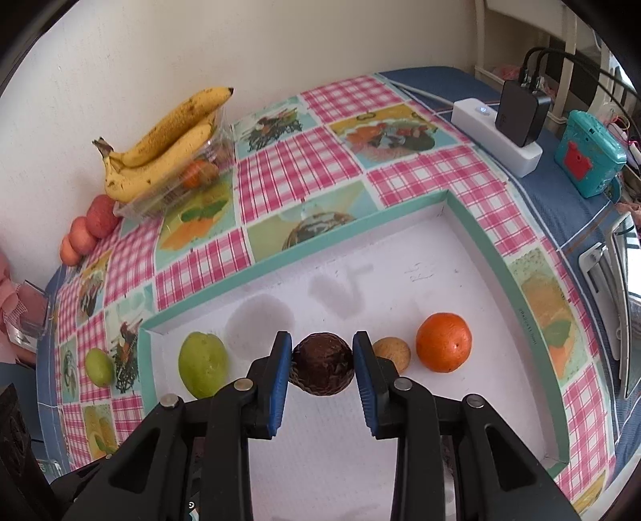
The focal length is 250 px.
Taking the orange at [444, 342] as the reference, how far behind it is the white power strip at [497, 132] in depth, in millimeters? -> The white power strip at [497, 132] is farther by 54 mm.
The tan round fruit at [395, 353] closer than 90 mm to the lens? Write 1 for yes and 0 for no. -> 0
What is the distance between the camera and the point at [432, 114], in millimeters? -> Looks like 235 mm.
what is distance of the point at [437, 125] to the camera
In millimeters, please. -> About 222 mm from the camera.
